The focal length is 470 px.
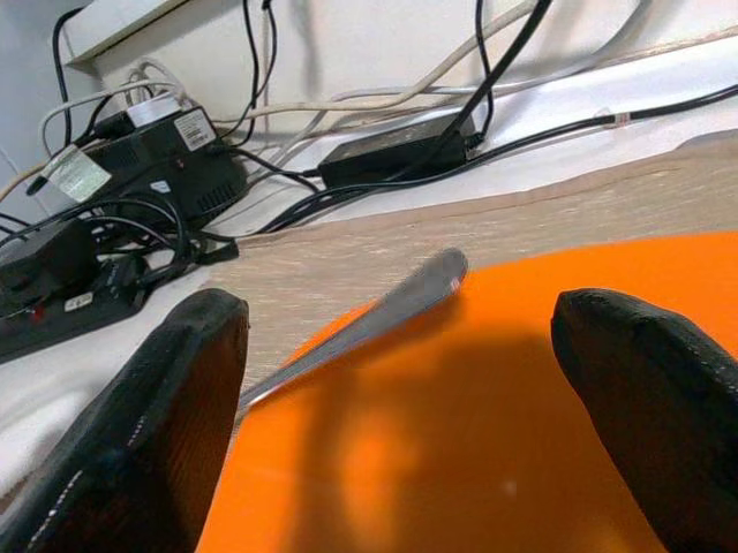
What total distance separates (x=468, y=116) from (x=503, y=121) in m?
0.034

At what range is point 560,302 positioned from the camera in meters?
0.098

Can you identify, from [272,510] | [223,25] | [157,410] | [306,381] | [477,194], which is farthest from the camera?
[223,25]

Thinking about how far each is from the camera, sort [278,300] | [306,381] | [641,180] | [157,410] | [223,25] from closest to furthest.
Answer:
[157,410] < [306,381] < [641,180] < [278,300] < [223,25]

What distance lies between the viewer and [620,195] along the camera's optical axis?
0.234 metres

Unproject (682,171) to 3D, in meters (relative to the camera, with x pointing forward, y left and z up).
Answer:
(0.231, -0.158, 0.049)

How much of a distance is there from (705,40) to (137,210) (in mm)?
461

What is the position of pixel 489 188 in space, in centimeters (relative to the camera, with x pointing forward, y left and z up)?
(31.7, -8.3, 5.6)

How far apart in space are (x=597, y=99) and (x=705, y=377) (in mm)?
335

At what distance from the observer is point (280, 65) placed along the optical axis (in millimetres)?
462

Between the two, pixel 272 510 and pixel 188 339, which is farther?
pixel 272 510

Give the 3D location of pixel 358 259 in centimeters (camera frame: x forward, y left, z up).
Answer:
(28.3, 0.7, 0.6)

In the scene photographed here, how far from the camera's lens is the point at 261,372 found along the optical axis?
22.1 centimetres

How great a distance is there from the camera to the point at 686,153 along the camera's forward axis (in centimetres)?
25.7

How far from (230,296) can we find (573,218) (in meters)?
0.194

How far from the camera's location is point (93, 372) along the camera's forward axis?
0.293 meters

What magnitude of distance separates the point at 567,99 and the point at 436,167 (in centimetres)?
11.1

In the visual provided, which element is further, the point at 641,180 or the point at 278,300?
the point at 278,300

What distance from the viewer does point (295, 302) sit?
266mm

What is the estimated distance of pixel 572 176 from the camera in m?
0.291

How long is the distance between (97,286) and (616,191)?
36.4 centimetres

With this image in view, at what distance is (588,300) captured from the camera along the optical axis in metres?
0.089

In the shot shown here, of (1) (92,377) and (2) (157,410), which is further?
(1) (92,377)
